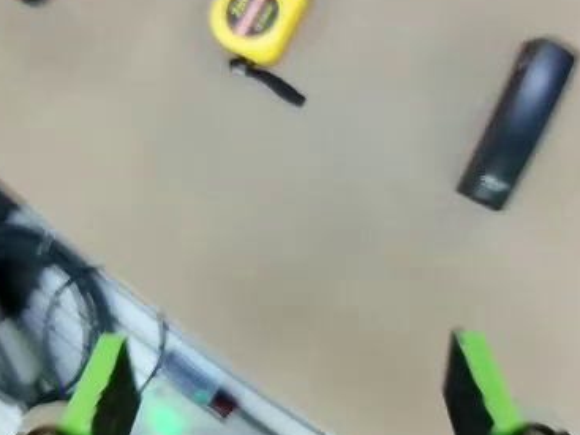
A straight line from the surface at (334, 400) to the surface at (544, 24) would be 30.9 cm long.
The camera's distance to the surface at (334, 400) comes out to 40.4 cm.
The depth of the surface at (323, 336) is 40.4 cm.
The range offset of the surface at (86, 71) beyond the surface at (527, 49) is 7.0 cm.
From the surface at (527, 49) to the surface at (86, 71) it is 33.0 cm.
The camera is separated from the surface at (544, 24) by 36.5 cm.
